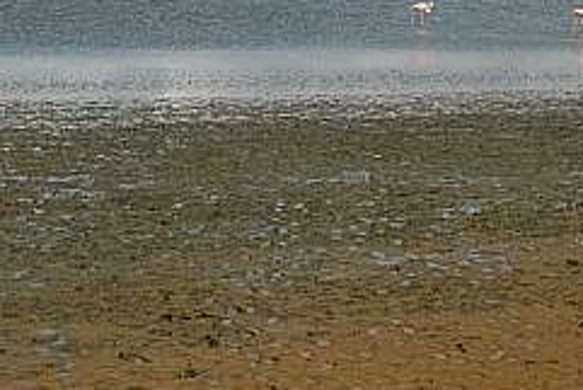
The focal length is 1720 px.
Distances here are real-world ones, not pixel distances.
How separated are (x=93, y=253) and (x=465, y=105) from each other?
9.84m

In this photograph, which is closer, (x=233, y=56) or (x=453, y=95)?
(x=453, y=95)

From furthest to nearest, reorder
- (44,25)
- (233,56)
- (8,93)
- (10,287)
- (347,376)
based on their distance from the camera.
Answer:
1. (44,25)
2. (233,56)
3. (8,93)
4. (10,287)
5. (347,376)

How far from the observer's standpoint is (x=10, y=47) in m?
29.7

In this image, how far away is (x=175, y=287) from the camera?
12.0m

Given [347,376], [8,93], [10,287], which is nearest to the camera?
[347,376]

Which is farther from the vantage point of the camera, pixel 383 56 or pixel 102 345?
pixel 383 56

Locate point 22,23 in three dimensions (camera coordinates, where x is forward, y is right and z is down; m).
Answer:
(34.52, -5.43, -3.47)

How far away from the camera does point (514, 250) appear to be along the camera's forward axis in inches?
526

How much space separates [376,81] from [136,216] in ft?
36.3

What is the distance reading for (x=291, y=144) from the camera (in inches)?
726

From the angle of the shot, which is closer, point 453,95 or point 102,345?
point 102,345

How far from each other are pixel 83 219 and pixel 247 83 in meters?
10.5

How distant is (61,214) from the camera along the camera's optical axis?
14328 millimetres

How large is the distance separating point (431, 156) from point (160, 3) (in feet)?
76.6

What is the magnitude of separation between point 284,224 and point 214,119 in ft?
20.5

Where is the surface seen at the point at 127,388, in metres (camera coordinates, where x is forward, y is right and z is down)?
(9.74, -0.93, 1.09)

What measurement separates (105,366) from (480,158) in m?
8.24

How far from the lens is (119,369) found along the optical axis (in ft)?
33.1

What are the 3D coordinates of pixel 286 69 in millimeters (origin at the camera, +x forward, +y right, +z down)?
(26686, -75, -1947)

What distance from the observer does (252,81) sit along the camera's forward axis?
81.4ft

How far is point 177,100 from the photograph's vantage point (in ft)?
72.7

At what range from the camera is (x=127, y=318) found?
11.2 m
